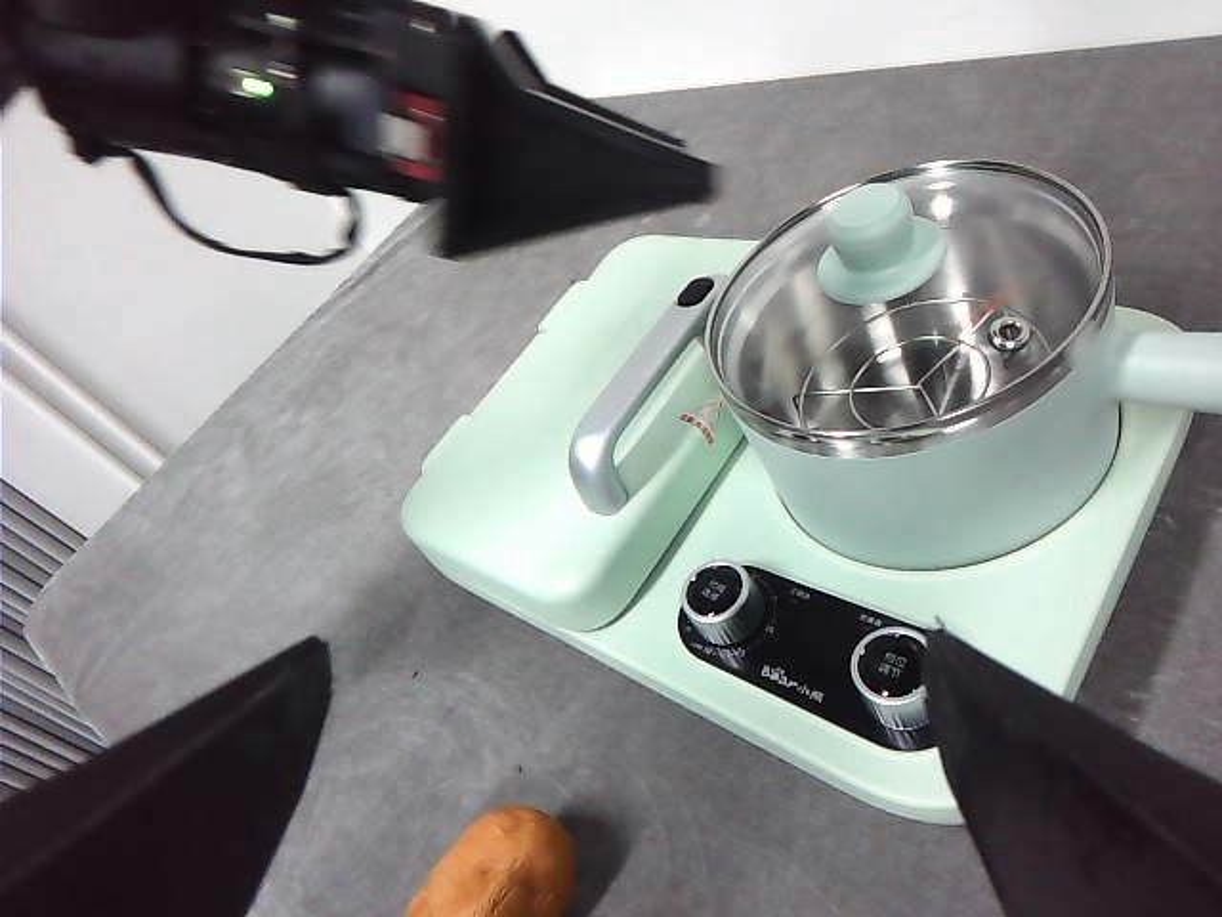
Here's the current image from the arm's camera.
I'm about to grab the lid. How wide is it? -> 10.3cm
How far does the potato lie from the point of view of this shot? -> 36.9cm
